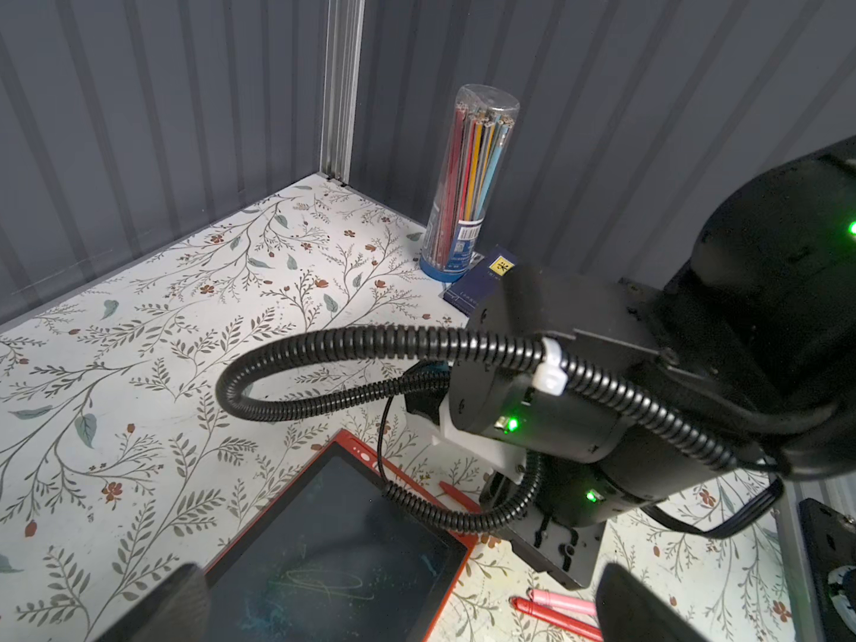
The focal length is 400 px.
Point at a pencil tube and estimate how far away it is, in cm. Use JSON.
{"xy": [480, 125], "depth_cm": 41.2}
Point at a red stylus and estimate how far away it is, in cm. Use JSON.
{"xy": [524, 605], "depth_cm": 29.5}
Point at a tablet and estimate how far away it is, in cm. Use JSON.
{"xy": [333, 581], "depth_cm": 28.0}
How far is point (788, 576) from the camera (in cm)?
35.6
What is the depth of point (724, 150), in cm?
45.4
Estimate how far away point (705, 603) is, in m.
0.33
